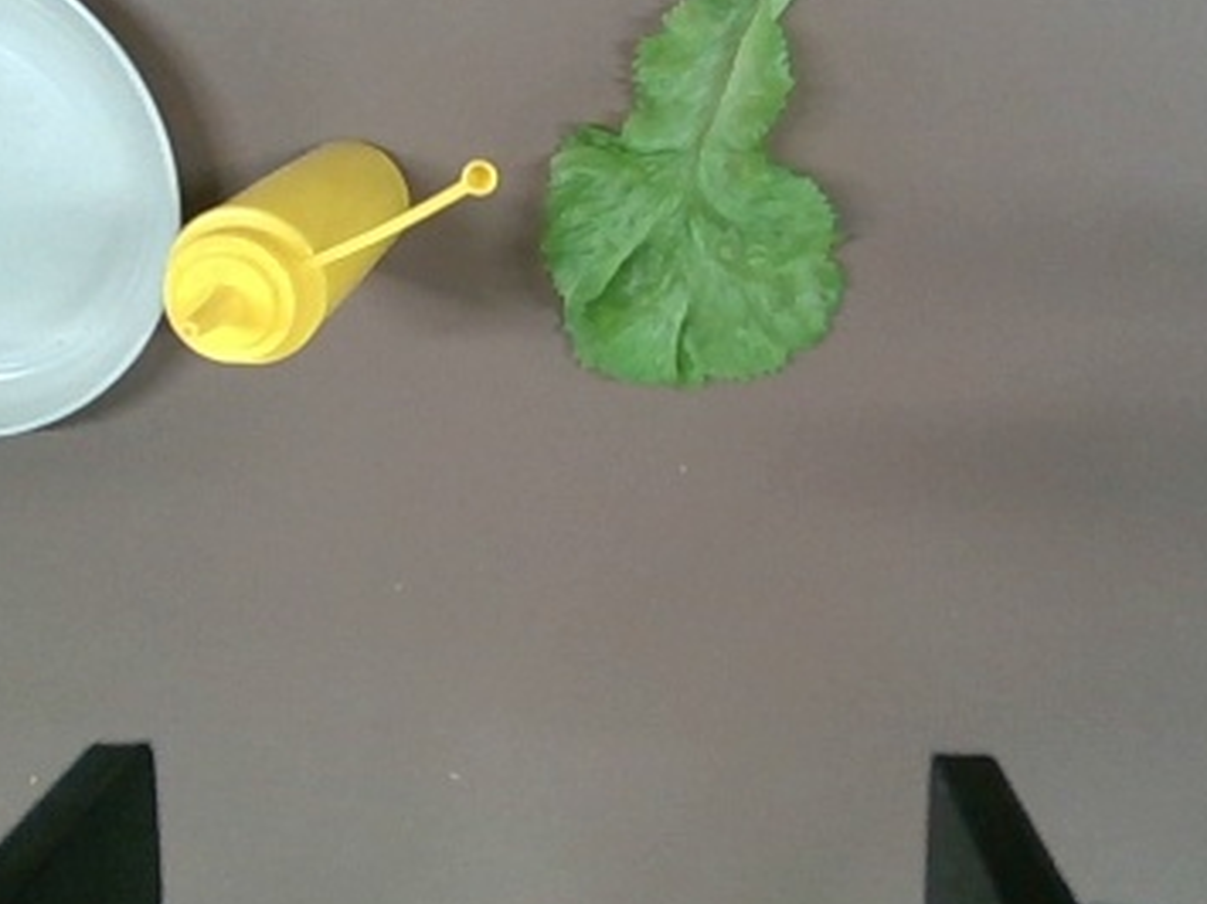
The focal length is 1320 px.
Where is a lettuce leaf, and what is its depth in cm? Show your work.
Pixel: (702, 198)
Opposite edges: (660, 19), (711, 383)
Apparent span = √((711 − 660)² + (383 − 19)²) = 368 px
Physical span ≈ 14.3 cm
Depth = focal length × physical span ÷ apparent span = 1320 × 14.3 ÷ 368 = 51.3 cm
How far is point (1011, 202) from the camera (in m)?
0.51
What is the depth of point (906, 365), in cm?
52.9
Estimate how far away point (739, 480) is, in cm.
54.5
